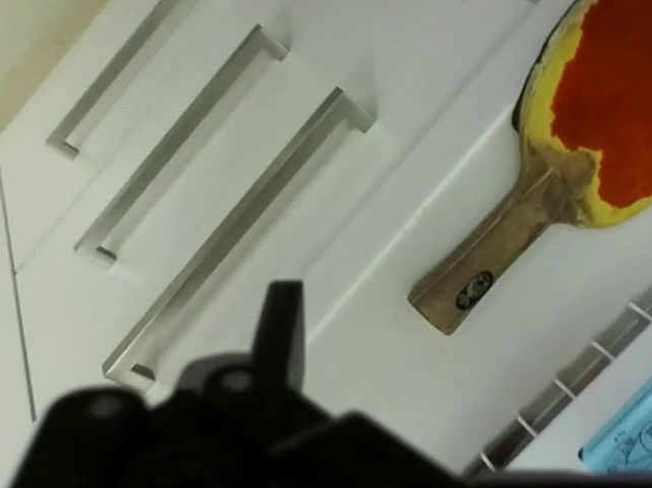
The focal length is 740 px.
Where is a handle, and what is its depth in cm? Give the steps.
Location: (453, 287)
Edges: (428, 321), (553, 170)
Size in pixels = √((553 − 428)² + (321 − 170)²) = 196 px
Actual size ≈ 10.2 cm
Depth = focal length × actual size / size in pixels = 740 × 10.2 / 196 = 38.5 cm
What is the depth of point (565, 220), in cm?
40.8
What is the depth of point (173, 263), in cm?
55.2
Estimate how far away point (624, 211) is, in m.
0.434
